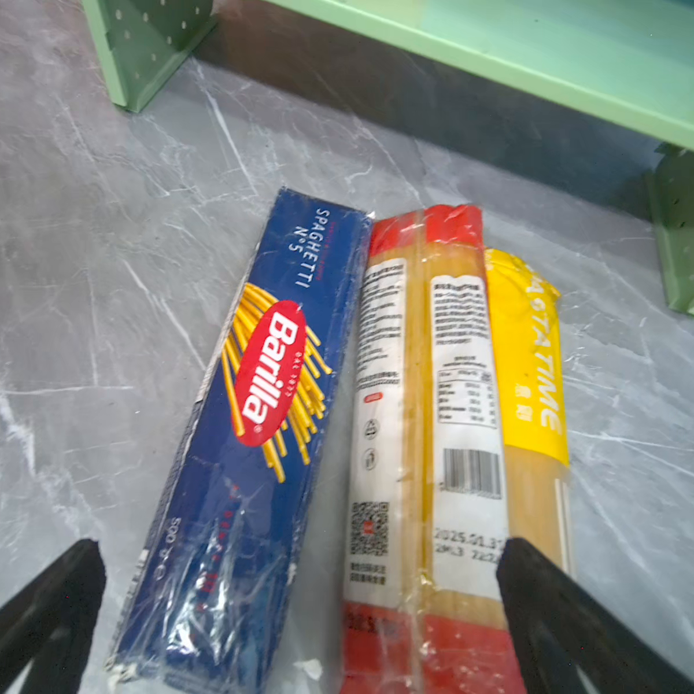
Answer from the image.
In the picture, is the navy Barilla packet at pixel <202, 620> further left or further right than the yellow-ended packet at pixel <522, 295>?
left
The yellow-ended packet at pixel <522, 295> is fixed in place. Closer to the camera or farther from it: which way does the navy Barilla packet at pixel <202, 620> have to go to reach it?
farther
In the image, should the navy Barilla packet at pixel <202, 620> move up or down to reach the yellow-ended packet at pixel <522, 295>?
up
